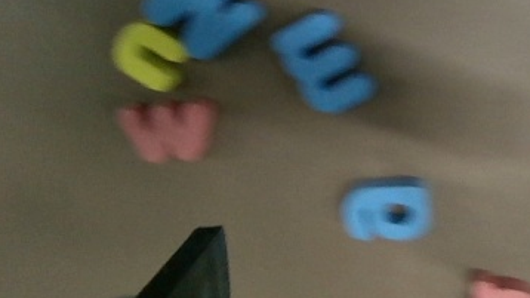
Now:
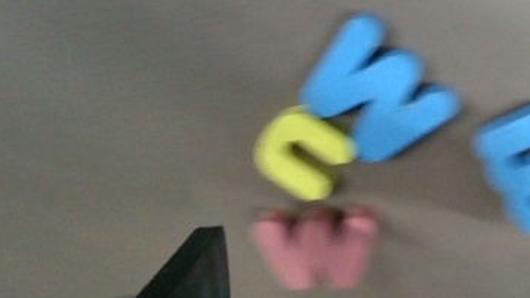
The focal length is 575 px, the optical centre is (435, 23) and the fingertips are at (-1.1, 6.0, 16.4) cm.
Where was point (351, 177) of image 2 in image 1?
[190, 73]
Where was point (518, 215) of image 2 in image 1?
[310, 96]
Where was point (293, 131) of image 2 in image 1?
[139, 36]
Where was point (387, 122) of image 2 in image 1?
[208, 29]
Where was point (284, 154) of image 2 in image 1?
[134, 55]
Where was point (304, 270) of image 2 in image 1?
[156, 146]
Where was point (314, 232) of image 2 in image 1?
[162, 116]
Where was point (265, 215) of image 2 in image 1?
[123, 103]
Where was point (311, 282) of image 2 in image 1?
[162, 155]
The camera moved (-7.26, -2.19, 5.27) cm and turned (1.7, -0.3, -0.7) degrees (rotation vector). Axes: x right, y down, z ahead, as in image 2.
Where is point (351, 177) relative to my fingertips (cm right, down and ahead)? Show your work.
In image 1: (190, 73)
Lens distortion: small
Corrected for the turn = (190, 73) rotated by (-1.7, 0.3, 0.7) degrees = (192, 87)
Shift in x = 192 - 351 = -159 px
Pixels from centre = 192 - 435 = -243 px
Depth = (focal length * move right - pixels from centre * move ahead) / shift = (575 * (-7.26) - (-243) * 5.27) / (-159) = (-4174.5 - (-1280.61)) / (-159) = -2893.89 / (-159) = 18.2 cm
Right of the camera = (x - centre x) * depth / focal length = (351 - 435) * 18.2 / 575 = -2.7 cm
Down from the camera = (y - centre y) * depth / focal length = (177 - 23) * 18.2 / 575 = 4.9 cm
Offset = (right, down, depth) - fingertips = (-2.7, 4.9, 18.2) - (-1.1, 6.0, 16.4) = (-1.6, -1.1, 1.8) cm
Between the fingers? no
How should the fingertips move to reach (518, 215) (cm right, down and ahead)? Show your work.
In image 1: (310, 96)
Lens distortion: small
Corrected for the turn = (310, 96) rotated by (-1.7, 0.3, 0.7) degrees = (312, 112)
Shift in x = 312 - 518 = -206 px
Pixels from centre = 312 - 435 = -123 px
Depth = (focal length * move right - pixels from centre * move ahead) / shift = (575 * (-7.26) - (-123) * 5.27) / (-206) = (-4174.5 - (-648.21)) / (-206) = -3526.29 / (-206) = 17.1 cm
Right of the camera = (x - centre x) * depth / focal length = (518 - 435) * 17.1 / 575 = 2.5 cm
Down from the camera = (y - centre y) * depth / focal length = (215 - 23) * 17.1 / 575 = 5.7 cm
Offset = (right, down, depth) - fingertips = (2.5, 5.7, 17.1) - (-1.1, 6.0, 16.4) = (3.6, -0.3, 0.7) cm
Between the fingers? maybe
